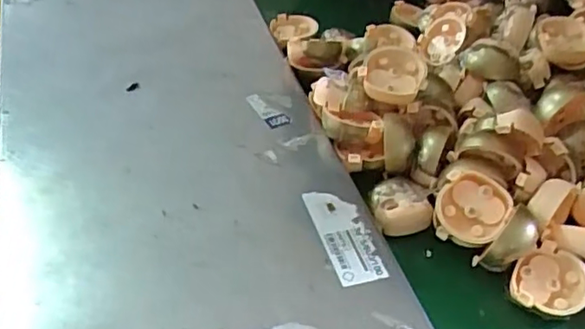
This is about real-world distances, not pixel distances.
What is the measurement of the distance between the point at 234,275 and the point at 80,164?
15.6cm

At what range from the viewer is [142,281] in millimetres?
353

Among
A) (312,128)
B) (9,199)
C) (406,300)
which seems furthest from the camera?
(312,128)

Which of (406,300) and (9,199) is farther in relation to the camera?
(9,199)

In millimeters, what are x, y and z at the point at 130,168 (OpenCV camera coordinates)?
(-116, 3, 425)

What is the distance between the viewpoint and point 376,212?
0.43 metres

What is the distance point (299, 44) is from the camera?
0.51m

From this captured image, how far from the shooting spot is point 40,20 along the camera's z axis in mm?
550

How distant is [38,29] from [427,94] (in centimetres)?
35.5

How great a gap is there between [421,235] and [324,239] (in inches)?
3.14

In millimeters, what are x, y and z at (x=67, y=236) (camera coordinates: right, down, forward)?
(-144, 46, 380)

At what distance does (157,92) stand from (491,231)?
27.9 centimetres

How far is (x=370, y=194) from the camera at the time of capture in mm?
438

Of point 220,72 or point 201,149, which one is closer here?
point 201,149

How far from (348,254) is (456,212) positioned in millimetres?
87

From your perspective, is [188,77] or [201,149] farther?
[188,77]

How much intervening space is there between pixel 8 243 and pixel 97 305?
76 mm

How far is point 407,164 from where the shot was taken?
1.474ft

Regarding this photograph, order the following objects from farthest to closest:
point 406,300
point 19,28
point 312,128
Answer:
point 19,28 → point 312,128 → point 406,300

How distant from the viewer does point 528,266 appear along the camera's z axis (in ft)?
1.30

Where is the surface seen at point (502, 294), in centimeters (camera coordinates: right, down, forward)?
(14.0, 8.7, 39.5)

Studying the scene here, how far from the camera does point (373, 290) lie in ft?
1.19

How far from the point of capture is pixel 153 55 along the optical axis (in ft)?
1.68
